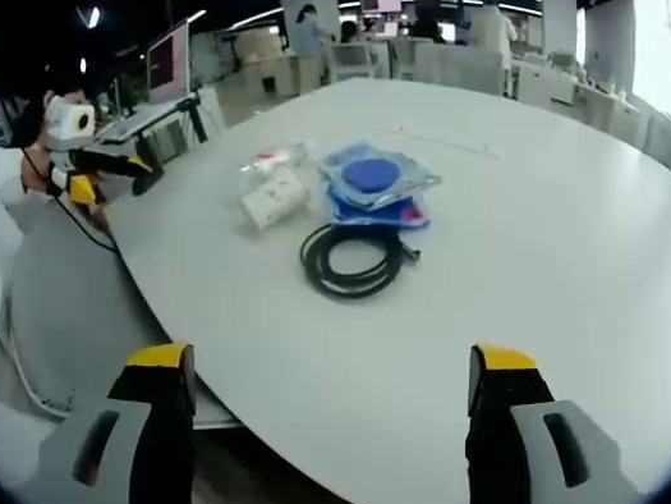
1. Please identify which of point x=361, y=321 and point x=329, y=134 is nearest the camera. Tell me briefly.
Point x=361, y=321 is closest.
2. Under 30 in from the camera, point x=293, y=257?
Yes
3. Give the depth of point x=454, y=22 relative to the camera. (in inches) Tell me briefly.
The depth is 83.5 in.
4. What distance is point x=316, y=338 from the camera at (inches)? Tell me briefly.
9.7 in, roughly.
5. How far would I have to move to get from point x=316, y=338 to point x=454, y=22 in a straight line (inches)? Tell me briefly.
144.4 in
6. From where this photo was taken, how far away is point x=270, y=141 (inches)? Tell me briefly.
It's roughly 23.9 in from the lens.
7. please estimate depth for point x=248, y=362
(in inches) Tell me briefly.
Approximately 9.1 in.
